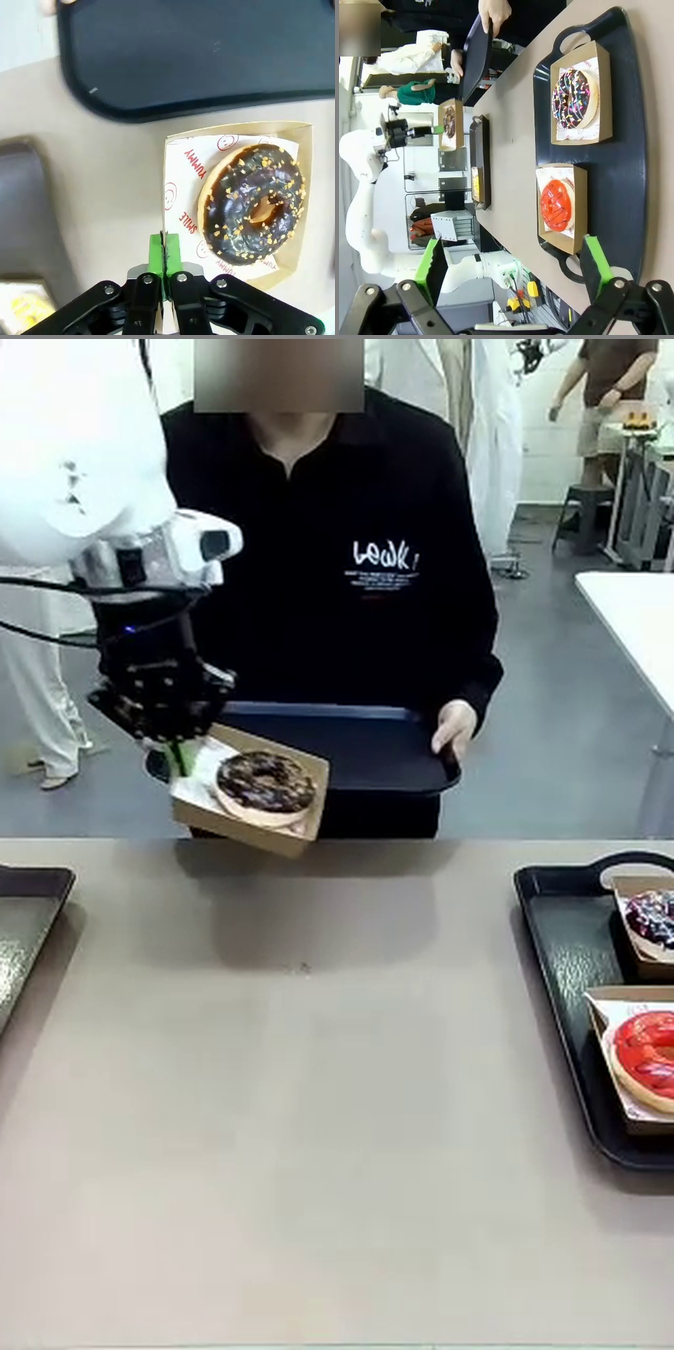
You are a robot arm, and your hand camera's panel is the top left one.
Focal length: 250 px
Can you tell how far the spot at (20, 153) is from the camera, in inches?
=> 12.3 in
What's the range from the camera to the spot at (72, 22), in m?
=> 0.290 m
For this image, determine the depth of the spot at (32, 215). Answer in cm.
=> 32.9 cm
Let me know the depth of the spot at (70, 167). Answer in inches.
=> 12.9 in
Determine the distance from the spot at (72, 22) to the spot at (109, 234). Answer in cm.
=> 30.7 cm
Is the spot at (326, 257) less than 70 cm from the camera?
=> yes
